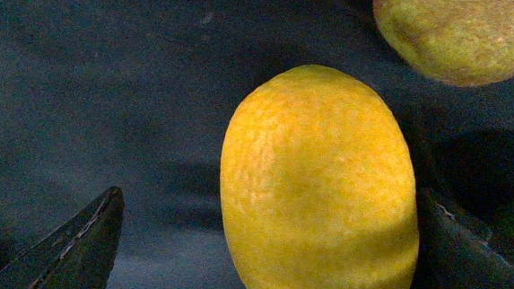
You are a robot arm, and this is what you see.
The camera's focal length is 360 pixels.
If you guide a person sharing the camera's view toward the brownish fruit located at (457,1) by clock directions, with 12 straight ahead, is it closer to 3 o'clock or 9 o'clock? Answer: 3 o'clock
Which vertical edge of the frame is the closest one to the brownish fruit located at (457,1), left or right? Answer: Right
